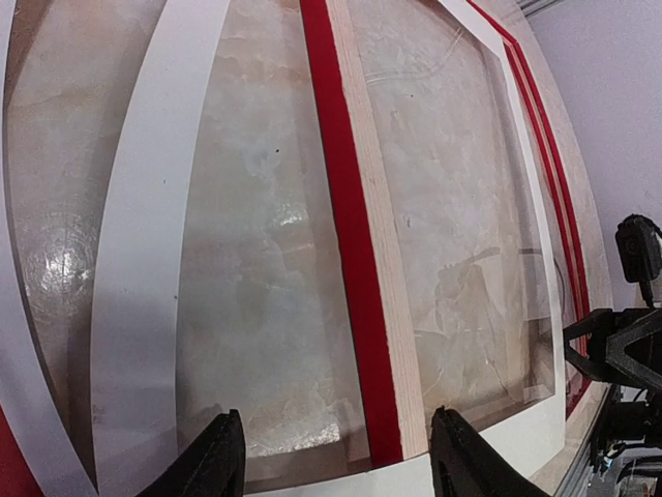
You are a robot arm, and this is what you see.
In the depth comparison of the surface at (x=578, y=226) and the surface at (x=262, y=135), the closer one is the surface at (x=262, y=135).
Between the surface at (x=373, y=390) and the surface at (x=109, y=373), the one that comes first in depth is the surface at (x=109, y=373).
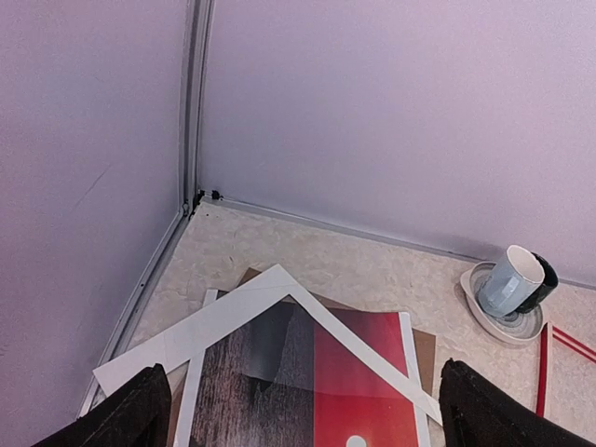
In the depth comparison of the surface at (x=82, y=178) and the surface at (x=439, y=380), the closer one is the surface at (x=82, y=178).
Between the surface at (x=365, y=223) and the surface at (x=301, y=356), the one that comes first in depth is the surface at (x=301, y=356).
